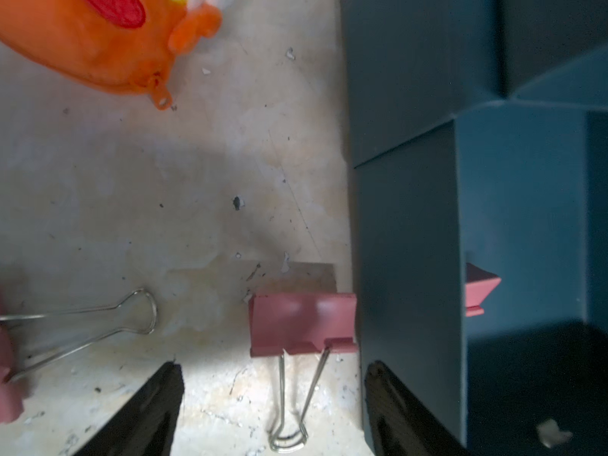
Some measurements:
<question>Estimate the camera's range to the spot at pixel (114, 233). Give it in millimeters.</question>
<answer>It's 108 mm away.</answer>
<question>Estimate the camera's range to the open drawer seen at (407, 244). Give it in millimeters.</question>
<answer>It's 109 mm away.</answer>
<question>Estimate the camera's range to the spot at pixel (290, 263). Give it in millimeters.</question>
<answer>It's 135 mm away.</answer>
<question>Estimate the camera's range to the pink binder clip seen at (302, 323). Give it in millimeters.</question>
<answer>It's 117 mm away.</answer>
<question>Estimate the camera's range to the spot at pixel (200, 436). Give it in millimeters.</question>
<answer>It's 118 mm away.</answer>
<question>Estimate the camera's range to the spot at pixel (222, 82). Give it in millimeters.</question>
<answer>It's 126 mm away.</answer>
